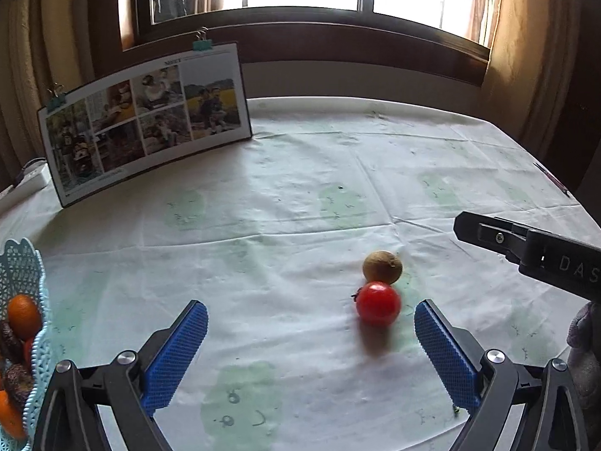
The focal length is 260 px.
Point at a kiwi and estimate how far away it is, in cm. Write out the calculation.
Location: (380, 265)
Edges: (362, 264), (402, 269)
Span in pixels = sqrt((402 - 362)**2 + (269 - 264)**2) = 40 px
Actual span ~ 2.8 cm
Distance from the camera = focal length * actual span / span in pixels = 260 * 2.8 / 40 = 18.2 cm
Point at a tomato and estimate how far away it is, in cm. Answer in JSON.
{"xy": [378, 301], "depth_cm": 14.7}
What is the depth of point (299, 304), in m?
0.168
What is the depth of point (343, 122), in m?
0.383
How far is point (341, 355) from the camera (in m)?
0.144
